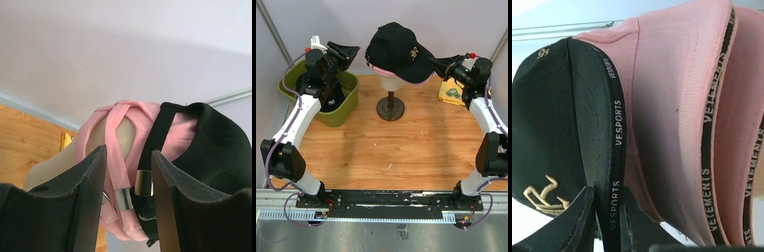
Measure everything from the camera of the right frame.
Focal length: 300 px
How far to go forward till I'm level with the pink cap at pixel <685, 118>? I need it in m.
0.019
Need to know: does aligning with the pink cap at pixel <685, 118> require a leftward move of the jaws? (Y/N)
N
